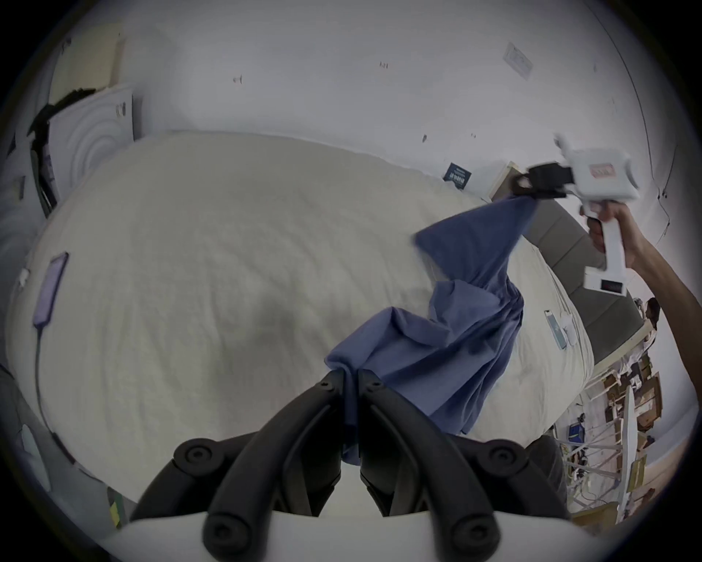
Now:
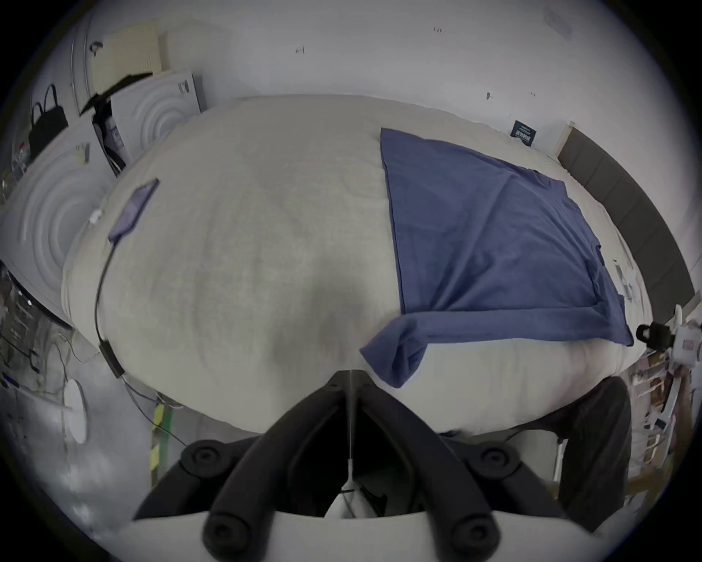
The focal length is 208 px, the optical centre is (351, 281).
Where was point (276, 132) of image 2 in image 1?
[179, 218]
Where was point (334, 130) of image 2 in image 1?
[236, 220]
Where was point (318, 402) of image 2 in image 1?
on the gripper
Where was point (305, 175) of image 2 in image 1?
[190, 307]
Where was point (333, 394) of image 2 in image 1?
on the gripper
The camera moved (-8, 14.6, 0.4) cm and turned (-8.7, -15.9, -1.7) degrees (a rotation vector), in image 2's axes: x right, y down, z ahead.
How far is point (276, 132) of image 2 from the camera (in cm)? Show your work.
In image 1: (179, 218)
Lens distortion: too large to triangulate
Estimated depth: about 36.9 cm
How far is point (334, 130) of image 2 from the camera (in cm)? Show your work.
In image 1: (236, 220)
Lens distortion: too large to triangulate
Estimated depth: about 37.2 cm
